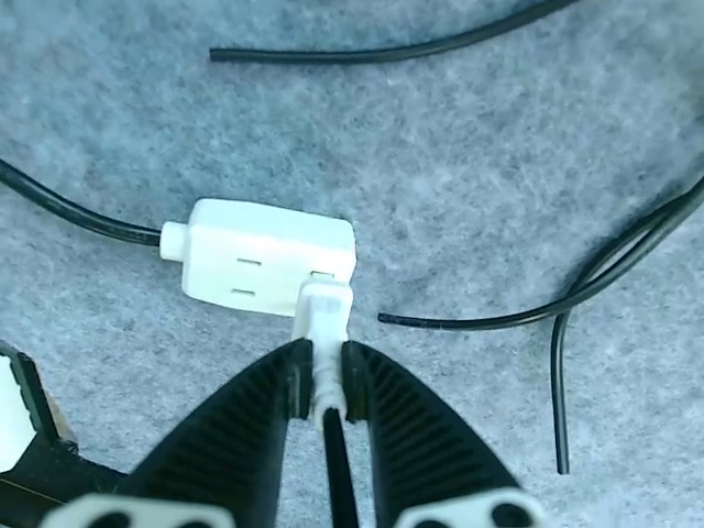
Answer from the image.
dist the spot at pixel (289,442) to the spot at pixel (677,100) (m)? 0.178 meters
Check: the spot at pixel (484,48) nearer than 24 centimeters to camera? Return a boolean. true
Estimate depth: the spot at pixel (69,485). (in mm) 218 millimeters
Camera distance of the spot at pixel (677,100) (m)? 0.116 meters
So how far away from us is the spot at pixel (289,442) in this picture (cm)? 20.7 centimeters
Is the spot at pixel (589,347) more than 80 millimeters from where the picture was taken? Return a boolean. true
